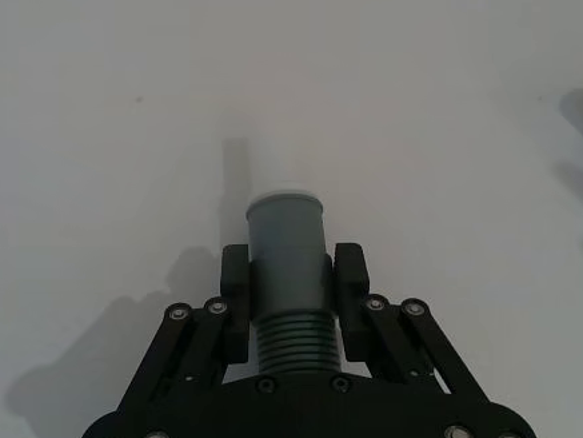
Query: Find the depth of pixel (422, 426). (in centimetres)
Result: 10.7 centimetres
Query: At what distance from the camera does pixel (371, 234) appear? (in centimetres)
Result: 18.6 centimetres
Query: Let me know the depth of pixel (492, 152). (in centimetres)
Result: 21.0 centimetres
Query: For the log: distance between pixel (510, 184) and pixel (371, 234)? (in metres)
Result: 0.064 metres
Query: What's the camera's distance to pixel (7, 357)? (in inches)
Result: 5.8 inches
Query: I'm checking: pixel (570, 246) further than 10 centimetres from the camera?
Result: Yes
